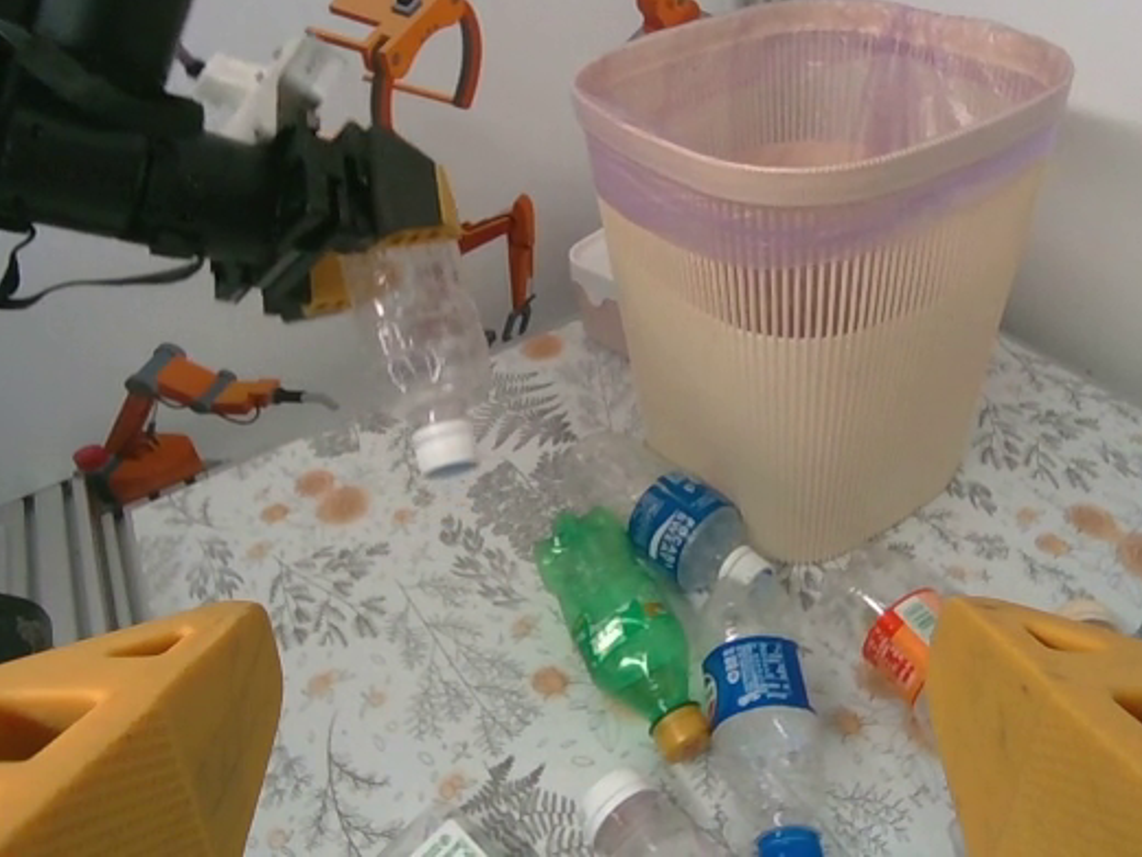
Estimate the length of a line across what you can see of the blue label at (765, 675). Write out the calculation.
Actual size ≈ 5.2 cm
Edge pixels: (707, 687), (801, 668)
Apparent size = √((801 − 707)² + (687 − 668)²) = 96 px
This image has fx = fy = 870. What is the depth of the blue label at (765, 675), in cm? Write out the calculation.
Distance = focal length × actual size ÷ apparent size = 870 × 5.2 ÷ 96 = 47.1 cm
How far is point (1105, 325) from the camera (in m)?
0.725
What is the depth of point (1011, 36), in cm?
52.1
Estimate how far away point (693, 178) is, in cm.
43.6
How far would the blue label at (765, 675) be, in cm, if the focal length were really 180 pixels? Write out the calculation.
Distance = focal length × actual size ÷ apparent size = 180 × 5.2 ÷ 96 = 9.8 cm
